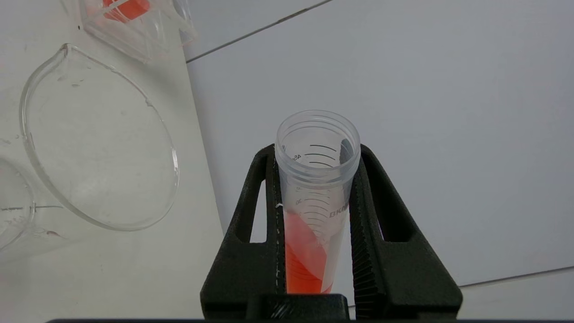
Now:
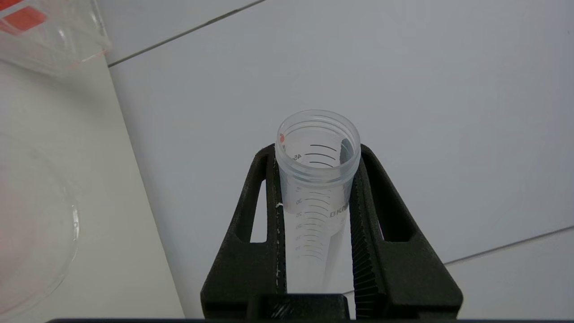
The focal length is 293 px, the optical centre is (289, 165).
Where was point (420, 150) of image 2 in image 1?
[495, 149]
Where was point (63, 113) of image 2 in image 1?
[150, 95]
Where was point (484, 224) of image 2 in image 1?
out of view
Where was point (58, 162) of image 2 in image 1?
[143, 137]
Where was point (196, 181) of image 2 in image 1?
hidden
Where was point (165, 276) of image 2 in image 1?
hidden
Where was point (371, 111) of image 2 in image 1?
[440, 107]
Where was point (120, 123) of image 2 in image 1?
[193, 112]
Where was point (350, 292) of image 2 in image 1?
hidden
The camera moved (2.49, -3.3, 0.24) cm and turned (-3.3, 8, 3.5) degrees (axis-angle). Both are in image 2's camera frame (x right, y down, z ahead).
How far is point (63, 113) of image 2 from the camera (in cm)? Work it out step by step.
Match in image 1: (150, 95)
Lens distortion: small
Corrected for the turn = (150, 95) rotated by (3.3, -8, -3.5) degrees = (88, 81)
Shift in y = 81 − 113 = -32 px
Pixels from centre = 81 − 165 = -84 px
Depth = (focal length × move down − pixels from centre × move ahead) ÷ shift = (293 × (-3.3) − (-84) × 0.24) ÷ (-32) = (-966.9 − (-20.16)) ÷ (-32) = -946.74 ÷ (-32) = 29.6 cm
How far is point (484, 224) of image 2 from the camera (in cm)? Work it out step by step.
Match in image 1: out of view, so can't triangulate
Estimated depth ≈ 34.5 cm
